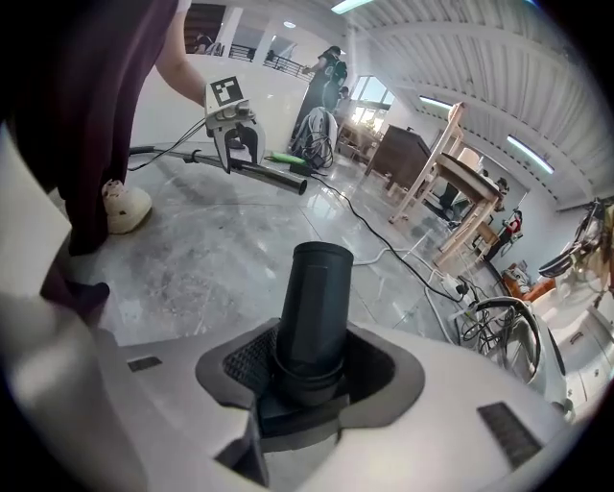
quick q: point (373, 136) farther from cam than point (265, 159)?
yep
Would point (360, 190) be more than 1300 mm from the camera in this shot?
nope
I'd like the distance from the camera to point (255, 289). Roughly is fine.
211 mm
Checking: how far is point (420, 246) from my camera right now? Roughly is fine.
626 mm
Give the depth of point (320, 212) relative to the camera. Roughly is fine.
470 mm
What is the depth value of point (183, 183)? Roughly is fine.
341 mm
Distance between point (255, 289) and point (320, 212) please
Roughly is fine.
337 mm
